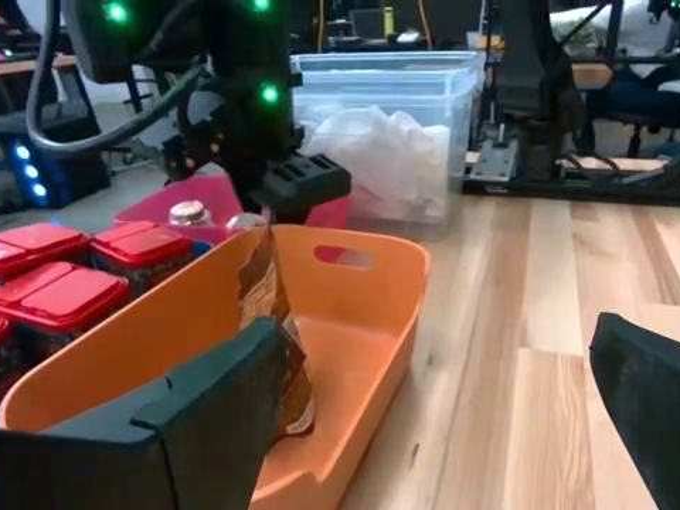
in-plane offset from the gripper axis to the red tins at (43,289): Left by 0.217 m and down by 0.052 m.
